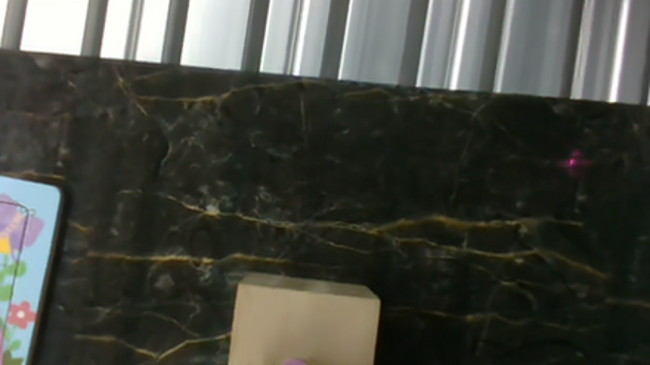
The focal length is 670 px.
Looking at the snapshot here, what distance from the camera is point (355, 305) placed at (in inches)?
10.68

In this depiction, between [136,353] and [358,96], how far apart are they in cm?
16.9

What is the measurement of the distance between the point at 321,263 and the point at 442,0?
5.77 inches

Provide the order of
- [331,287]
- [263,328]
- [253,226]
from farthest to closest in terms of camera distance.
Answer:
[253,226] > [331,287] > [263,328]

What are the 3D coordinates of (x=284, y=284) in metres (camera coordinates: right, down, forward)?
(-0.018, 0.045, 0.290)

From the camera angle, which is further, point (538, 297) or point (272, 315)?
point (538, 297)

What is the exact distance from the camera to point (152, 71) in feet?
1.094

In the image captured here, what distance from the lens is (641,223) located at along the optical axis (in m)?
0.340

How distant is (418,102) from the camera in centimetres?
33.8

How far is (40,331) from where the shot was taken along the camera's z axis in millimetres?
325

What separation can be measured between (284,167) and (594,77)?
0.163m

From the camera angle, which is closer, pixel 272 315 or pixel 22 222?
pixel 272 315

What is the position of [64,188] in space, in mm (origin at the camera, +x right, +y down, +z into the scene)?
(-130, 3, 329)

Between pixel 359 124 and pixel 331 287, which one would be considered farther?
pixel 359 124

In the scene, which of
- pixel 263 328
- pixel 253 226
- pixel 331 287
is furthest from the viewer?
pixel 253 226

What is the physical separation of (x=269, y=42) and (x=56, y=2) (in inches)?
4.28

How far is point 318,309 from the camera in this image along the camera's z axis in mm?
271

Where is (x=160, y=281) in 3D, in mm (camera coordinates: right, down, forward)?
(-82, 49, 329)

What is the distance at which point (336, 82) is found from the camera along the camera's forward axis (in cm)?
33.7

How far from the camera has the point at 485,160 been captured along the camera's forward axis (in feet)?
1.109

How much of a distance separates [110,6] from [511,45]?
0.668ft

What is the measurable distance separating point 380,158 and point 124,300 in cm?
14.6

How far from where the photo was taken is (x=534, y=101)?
1.117ft
